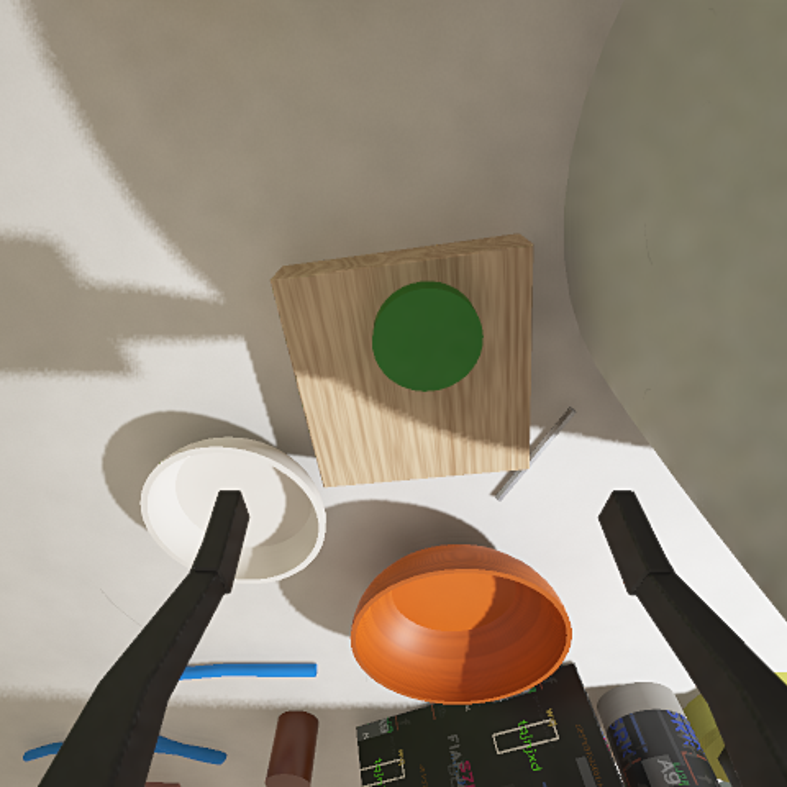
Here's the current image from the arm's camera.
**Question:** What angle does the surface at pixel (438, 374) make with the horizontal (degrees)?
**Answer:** 0 deg

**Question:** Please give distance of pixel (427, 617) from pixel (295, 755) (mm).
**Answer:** 134 mm

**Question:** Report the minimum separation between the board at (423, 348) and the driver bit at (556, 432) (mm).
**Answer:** 7 mm

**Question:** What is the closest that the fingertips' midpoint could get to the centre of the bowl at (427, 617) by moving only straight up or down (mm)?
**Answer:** 117 mm

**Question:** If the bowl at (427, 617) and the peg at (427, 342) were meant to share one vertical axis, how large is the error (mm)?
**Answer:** 142 mm

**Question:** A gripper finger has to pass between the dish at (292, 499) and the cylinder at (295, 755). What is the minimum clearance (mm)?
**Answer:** 146 mm

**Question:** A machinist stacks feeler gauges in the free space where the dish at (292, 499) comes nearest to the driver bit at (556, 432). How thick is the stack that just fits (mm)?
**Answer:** 75 mm

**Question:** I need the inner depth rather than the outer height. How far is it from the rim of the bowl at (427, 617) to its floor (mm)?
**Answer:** 26 mm

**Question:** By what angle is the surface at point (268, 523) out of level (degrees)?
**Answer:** 0 deg

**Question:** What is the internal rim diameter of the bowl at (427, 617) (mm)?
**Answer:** 92 mm

